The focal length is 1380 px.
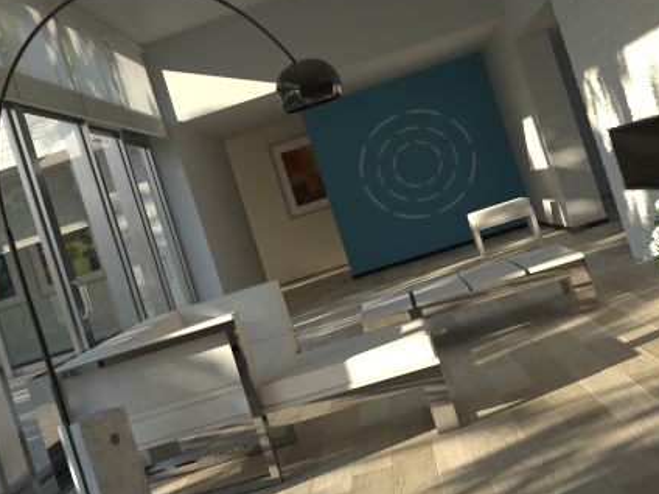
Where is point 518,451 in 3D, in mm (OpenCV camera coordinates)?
(602, 659, 4566)

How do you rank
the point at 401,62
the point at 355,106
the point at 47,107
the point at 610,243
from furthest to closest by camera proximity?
the point at 355,106, the point at 401,62, the point at 610,243, the point at 47,107

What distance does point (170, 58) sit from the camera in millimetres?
13701

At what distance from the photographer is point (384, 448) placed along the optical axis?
530cm

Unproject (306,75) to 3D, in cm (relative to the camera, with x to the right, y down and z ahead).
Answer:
(-10, -71, 574)

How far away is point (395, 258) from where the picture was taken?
56.2 feet

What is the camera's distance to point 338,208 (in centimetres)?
1713

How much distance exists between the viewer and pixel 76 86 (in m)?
9.85

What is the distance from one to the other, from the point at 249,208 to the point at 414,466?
53.7 ft

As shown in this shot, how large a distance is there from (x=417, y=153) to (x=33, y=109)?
29.6 feet

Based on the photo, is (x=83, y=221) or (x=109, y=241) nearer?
(x=83, y=221)

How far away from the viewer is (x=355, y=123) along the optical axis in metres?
17.1

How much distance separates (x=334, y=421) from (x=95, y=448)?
1.75 m

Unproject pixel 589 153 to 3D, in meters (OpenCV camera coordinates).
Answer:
(3.28, -1.20, 18.07)

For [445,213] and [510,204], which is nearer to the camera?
[510,204]

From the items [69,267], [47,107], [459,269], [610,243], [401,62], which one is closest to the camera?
[69,267]

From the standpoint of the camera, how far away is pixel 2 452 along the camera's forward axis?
20.1 ft

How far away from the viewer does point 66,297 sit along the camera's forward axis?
7.91 metres

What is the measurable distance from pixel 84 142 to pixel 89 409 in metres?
4.82

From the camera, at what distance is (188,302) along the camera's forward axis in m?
13.4

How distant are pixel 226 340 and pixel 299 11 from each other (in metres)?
8.80

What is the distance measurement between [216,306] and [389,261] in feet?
32.7

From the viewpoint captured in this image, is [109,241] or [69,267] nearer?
[69,267]
